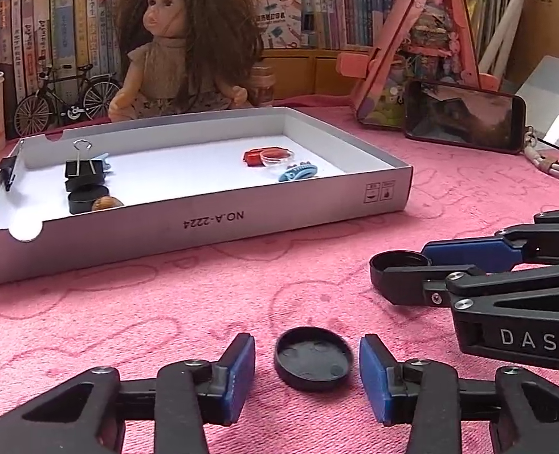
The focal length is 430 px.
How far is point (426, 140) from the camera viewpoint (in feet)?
1.674

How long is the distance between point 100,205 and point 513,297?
0.813ft

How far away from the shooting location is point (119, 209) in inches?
8.78

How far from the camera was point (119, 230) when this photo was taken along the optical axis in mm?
228

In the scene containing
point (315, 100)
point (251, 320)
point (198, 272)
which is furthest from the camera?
point (315, 100)

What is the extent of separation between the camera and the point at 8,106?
50.6 centimetres

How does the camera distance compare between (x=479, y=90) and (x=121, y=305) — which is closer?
(x=121, y=305)

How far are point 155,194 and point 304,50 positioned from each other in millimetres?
441

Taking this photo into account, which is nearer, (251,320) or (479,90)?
(251,320)

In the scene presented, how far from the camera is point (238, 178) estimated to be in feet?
1.197

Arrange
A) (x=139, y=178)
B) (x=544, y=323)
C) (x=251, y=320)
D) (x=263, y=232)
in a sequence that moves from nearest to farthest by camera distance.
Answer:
(x=544, y=323), (x=251, y=320), (x=263, y=232), (x=139, y=178)

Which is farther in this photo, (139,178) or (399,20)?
(399,20)

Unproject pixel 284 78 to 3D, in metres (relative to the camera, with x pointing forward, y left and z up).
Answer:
(0.657, -0.006, 0.239)

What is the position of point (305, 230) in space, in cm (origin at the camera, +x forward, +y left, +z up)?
(28.4, -1.7, -0.2)

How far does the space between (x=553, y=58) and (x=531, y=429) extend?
84.3 centimetres

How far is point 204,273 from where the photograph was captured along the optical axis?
0.767 feet

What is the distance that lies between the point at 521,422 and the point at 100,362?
0.536 feet

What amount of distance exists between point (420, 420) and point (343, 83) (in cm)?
68.6

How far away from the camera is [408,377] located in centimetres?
10.3

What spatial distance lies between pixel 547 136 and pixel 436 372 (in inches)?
25.10

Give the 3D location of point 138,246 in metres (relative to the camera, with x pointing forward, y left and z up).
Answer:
(0.238, 0.082, -0.011)

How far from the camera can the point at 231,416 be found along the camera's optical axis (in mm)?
102

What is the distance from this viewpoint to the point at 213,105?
0.523 meters
